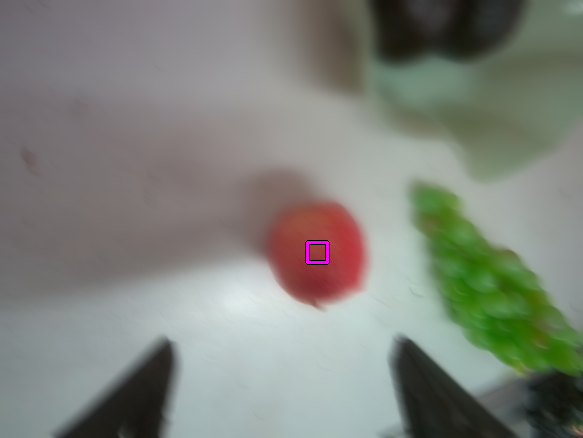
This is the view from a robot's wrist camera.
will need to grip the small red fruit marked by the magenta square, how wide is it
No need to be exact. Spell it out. five centimetres
